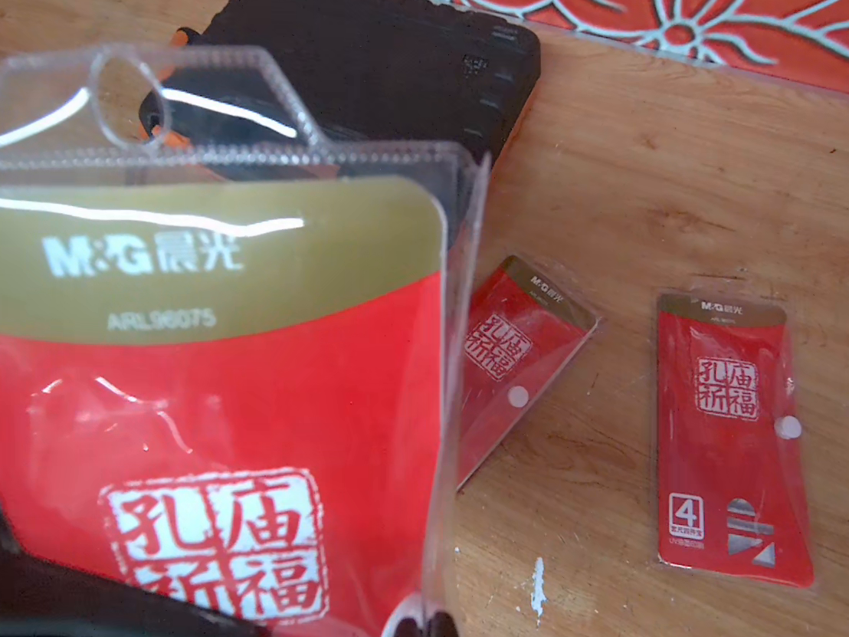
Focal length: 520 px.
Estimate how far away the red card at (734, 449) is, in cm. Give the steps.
Real size: about 16.4 cm
Endpoints: (733, 300), (736, 575)
Apparent size = sqrt((736 - 733)^2 + (575 - 300)^2) = 275 px
Distance = focal length * real size / apparent size = 520 * 16.4 / 275 = 31.0 cm
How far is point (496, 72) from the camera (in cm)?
37.8
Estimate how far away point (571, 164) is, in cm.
40.8
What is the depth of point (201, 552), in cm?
9.3
